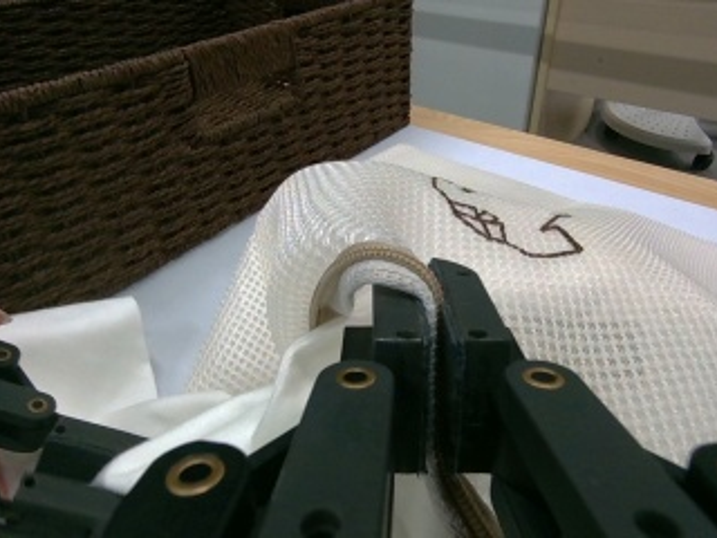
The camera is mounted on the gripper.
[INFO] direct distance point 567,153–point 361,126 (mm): 188
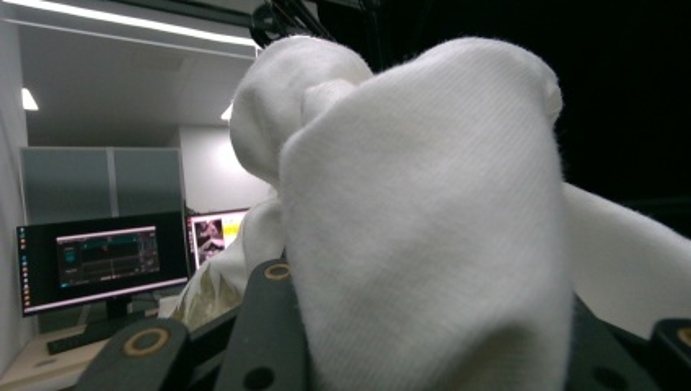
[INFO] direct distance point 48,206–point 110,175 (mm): 305
